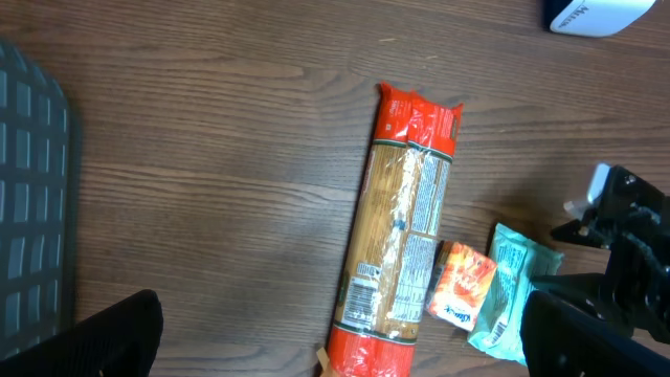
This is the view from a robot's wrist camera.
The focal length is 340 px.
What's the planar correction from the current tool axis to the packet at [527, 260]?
19.7 cm right / 14.7 cm down
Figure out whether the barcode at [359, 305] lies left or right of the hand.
right
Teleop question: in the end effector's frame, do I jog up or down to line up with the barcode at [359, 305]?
down
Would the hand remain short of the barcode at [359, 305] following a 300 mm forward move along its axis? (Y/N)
N
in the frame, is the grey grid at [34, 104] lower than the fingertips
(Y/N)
N
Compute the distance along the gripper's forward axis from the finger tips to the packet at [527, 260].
approximately 21.2 cm
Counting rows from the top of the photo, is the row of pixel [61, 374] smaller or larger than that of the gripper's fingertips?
larger
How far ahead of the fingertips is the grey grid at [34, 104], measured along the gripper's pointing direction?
approximately 18.3 cm
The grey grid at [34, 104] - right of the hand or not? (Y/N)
N
